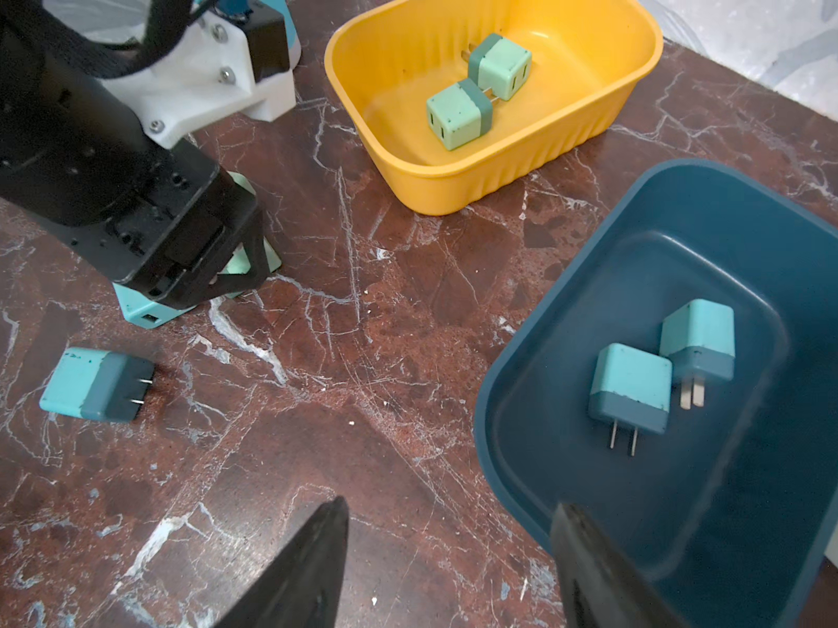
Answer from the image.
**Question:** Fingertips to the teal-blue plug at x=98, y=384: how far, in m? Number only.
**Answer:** 0.259

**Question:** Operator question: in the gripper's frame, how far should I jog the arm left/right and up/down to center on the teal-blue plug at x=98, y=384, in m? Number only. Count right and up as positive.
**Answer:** -0.225, -0.049

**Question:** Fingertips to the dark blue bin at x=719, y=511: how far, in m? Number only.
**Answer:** 0.211

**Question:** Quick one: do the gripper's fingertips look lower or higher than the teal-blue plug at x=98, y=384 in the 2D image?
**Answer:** lower

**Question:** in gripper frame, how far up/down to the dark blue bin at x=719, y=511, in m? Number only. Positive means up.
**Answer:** -0.106

